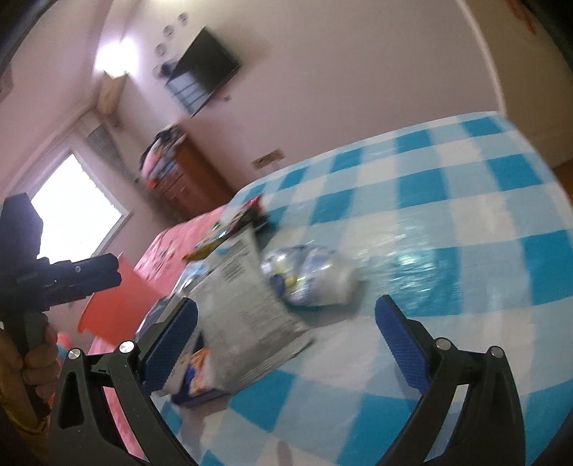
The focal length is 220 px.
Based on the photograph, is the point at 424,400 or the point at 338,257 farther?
the point at 338,257

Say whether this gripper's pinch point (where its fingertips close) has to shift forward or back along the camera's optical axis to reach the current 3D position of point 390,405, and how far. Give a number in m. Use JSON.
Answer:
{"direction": "back", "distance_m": 0.033}

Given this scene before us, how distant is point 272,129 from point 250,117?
0.660 ft

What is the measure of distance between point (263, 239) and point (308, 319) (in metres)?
0.164

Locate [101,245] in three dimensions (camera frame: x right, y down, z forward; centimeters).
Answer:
(-240.2, 10.1, 206.3)

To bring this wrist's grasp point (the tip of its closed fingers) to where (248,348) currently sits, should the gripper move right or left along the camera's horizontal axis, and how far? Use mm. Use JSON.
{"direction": "left", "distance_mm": 37}

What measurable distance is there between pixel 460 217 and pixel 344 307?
0.129m

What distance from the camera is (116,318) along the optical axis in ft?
1.024

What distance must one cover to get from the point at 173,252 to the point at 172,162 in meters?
1.307

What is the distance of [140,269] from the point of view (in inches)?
51.94

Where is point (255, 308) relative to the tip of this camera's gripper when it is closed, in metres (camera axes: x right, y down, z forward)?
(-0.033, 0.029, 0.068)

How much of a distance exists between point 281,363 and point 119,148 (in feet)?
10.568

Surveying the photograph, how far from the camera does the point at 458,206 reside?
0.513 ft

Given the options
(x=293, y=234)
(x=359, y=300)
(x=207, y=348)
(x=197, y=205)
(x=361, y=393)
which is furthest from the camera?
(x=197, y=205)

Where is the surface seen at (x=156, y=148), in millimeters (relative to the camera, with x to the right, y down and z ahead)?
(-1204, -816, 1630)

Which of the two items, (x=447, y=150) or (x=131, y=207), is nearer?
(x=447, y=150)

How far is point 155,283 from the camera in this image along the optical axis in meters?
0.851

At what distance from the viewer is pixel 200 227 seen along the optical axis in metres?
0.943

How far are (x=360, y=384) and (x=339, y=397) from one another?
17mm

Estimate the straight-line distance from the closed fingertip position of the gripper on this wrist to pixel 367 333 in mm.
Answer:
67

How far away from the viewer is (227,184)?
2.228 meters

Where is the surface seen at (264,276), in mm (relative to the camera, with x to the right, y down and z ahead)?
(-24, 38, 216)

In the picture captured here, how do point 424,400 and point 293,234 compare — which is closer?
point 424,400

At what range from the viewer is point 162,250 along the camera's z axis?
3.865 ft

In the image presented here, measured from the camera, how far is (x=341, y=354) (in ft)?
0.469

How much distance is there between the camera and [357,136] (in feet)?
4.171

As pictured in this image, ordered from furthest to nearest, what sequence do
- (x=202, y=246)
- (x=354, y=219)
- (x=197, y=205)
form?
(x=197, y=205) > (x=202, y=246) > (x=354, y=219)
